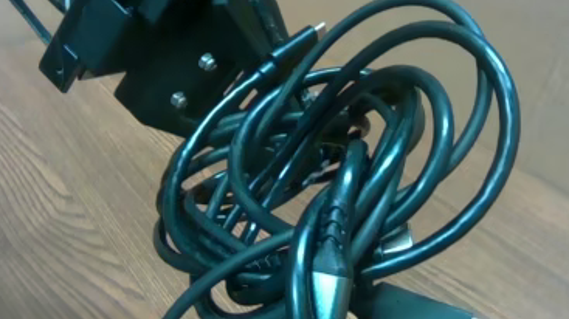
Input: what depth is the spot at pixel column 140, row 106 at
Output: 209 mm
Input: what depth is the spot at pixel column 276, row 192 at
Output: 184 mm
Input: what depth is the spot at pixel column 377, row 205 at
Output: 139 mm
Input: what depth is the spot at pixel column 78, row 42 at
Output: 181 mm
Input: what depth is the spot at pixel column 92, row 203 at
Output: 586 mm
Input: what depth is the spot at pixel column 554, row 262 at
Output: 566 mm
Input: Compute the depth of the spot at pixel column 526, row 143 in camera coordinates.
Output: 708 mm
